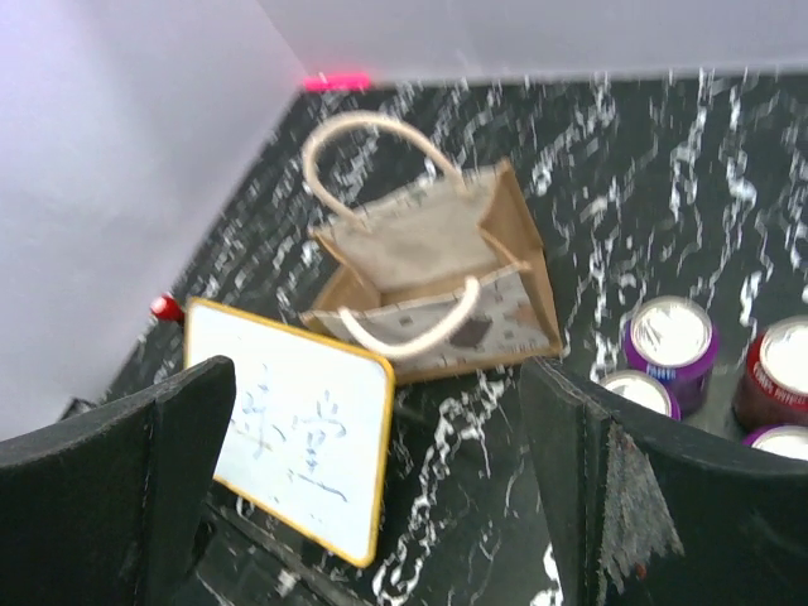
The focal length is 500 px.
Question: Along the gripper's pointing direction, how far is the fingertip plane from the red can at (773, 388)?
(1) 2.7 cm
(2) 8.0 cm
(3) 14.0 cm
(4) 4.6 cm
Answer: 2

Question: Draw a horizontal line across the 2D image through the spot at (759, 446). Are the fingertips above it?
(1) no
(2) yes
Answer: 2

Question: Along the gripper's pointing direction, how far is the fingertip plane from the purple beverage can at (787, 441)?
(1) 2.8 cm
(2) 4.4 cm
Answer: 2

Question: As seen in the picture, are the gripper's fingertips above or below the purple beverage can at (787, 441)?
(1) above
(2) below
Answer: 1

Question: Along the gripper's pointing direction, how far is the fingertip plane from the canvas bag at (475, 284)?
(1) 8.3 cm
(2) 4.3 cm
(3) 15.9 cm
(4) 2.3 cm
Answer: 3

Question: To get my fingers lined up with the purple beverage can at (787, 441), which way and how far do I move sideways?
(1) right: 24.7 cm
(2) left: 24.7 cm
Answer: 1

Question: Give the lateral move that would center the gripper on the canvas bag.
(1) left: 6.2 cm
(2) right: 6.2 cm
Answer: 2

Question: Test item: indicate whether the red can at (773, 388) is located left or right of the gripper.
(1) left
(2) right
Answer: 2

